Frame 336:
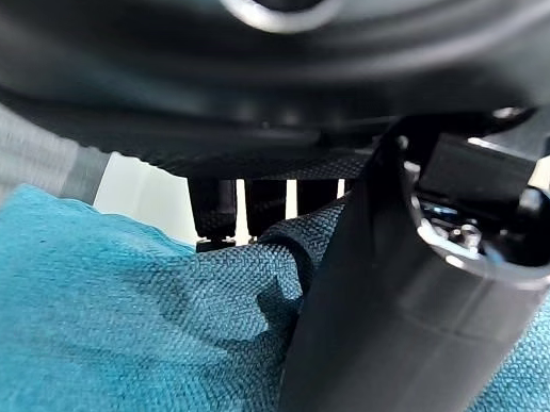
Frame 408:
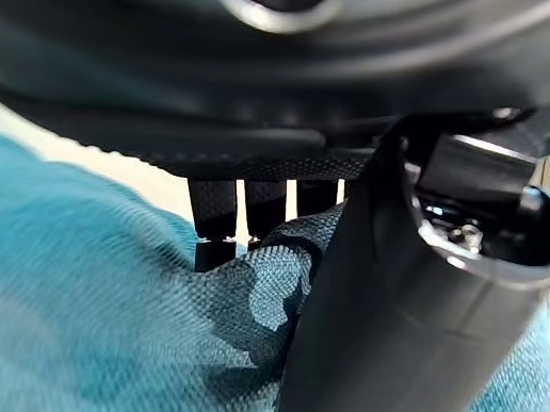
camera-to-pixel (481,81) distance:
50 millimetres
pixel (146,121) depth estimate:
65 millimetres
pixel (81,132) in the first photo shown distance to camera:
69 millimetres
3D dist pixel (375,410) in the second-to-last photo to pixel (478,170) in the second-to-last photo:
61 millimetres
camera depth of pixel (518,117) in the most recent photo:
59 millimetres
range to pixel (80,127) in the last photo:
67 millimetres
